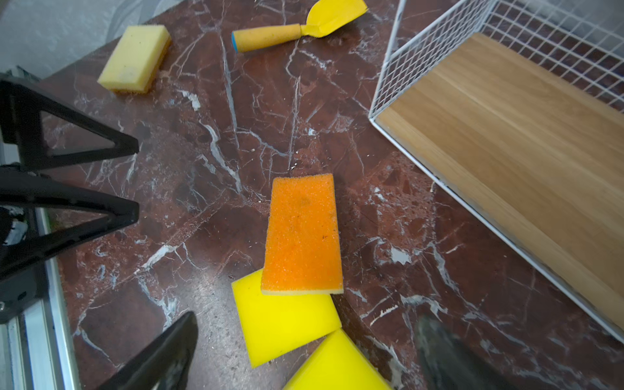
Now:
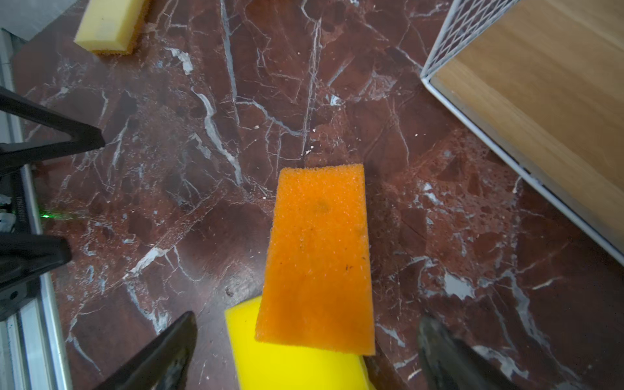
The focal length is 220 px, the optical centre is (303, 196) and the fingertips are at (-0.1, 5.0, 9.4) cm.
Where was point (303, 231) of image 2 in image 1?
[292, 217]
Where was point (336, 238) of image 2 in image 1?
[315, 220]
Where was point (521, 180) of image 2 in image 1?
[435, 183]
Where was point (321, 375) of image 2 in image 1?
[307, 320]
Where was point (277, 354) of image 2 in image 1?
[274, 307]
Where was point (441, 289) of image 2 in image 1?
[389, 259]
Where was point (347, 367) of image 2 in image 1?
[324, 313]
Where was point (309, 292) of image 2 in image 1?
[297, 255]
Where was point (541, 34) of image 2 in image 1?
[439, 95]
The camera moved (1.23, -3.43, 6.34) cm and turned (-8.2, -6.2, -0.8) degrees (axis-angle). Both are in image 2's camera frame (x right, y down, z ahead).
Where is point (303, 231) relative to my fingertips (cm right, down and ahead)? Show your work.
Same point in image 1: (292, 217)
Lens distortion: small
With the camera's turn undone = (292, 217) rotated by (8.2, 6.2, 0.8) degrees = (316, 185)
Disparity in y = 185 − 231 = -46 px
Pixels from centre = 185 − 196 = -11 px
Depth = (focal length × move down − pixels from centre × move ahead) ÷ disparity = (220 × (-3.43) − (-11) × 6.34) ÷ (-46) = (-754.6 − (-69.74)) ÷ (-46) = -684.86 ÷ (-46) = 14.9 cm
Right of the camera ≈ 0.0 cm
Down from the camera ≈ 2.2 cm
From the fingertips = (right, down, depth) − fingertips = (0.0, 2.2, 14.9) − (-0.1, 5.0, 9.4) = (0.1, -2.8, 5.5) cm
Between the fingers? no
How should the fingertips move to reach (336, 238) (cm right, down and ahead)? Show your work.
Same point in image 1: (315, 220)
Lens distortion: small
With the camera's turn undone = (315, 220) rotated by (8.2, 6.2, 0.8) degrees = (339, 189)
Disparity in y = 189 − 238 = -49 px
Pixels from centre = 189 − 196 = -7 px
Depth = (focal length × move down − pixels from centre × move ahead) ÷ disparity = (220 × (-3.43) − (-7) × 6.34) ÷ (-49) = (-754.6 − (-44.38)) ÷ (-49) = -710.22 ÷ (-49) = 14.5 cm
Right of the camera ≈ 2.2 cm
Down from the camera ≈ 2.6 cm
From the fingertips = (right, down, depth) − fingertips = (2.2, 2.6, 14.5) − (-0.1, 5.0, 9.4) = (2.3, -2.4, 5.1) cm
Between the fingers? no
